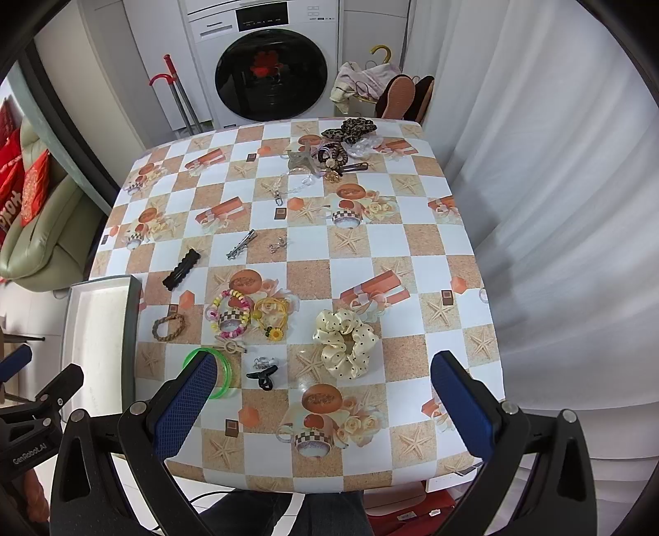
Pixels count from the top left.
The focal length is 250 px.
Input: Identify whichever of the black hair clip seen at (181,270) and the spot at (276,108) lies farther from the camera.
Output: the spot at (276,108)
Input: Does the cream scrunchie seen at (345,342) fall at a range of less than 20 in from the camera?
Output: yes
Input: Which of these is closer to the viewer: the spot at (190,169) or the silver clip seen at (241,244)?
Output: the silver clip seen at (241,244)
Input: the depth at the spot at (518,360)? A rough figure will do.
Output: The depth is 44 cm.
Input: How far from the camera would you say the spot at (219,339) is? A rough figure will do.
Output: Approximately 34 cm.
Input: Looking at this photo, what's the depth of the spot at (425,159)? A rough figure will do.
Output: 49 cm.
